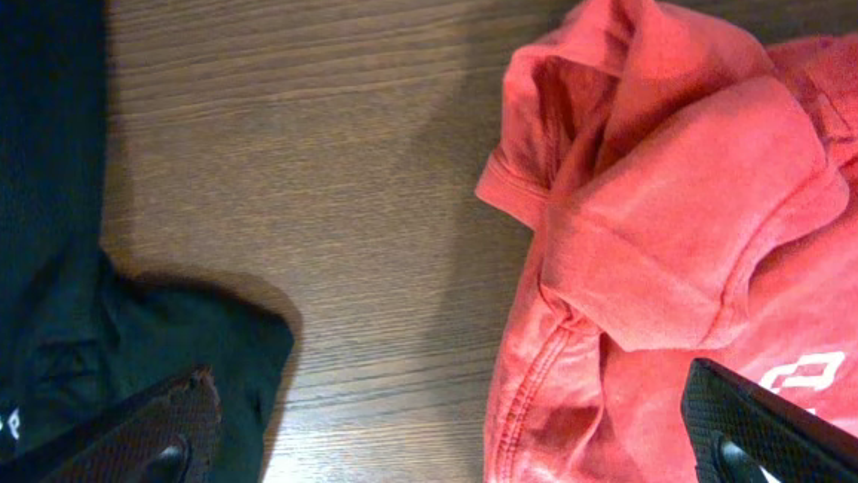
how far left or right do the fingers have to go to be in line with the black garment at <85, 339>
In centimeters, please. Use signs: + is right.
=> -19.3
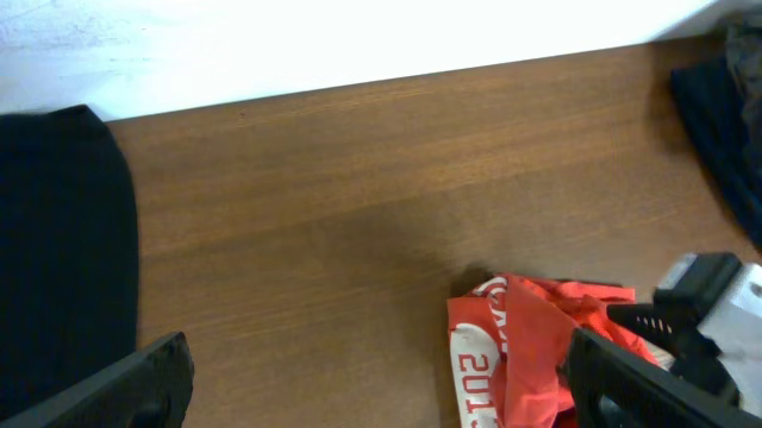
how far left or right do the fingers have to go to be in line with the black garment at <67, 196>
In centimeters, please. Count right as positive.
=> -30.6
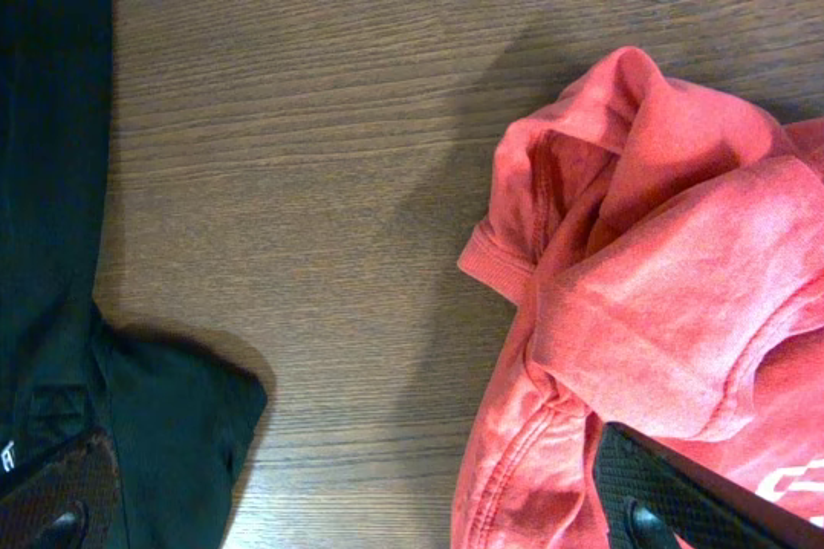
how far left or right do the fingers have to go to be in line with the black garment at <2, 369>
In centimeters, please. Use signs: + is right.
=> -21.1
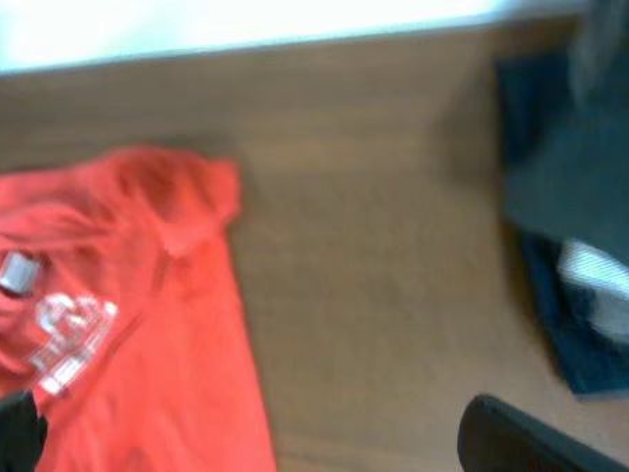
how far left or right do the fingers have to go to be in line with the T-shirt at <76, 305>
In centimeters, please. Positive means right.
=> -17.3
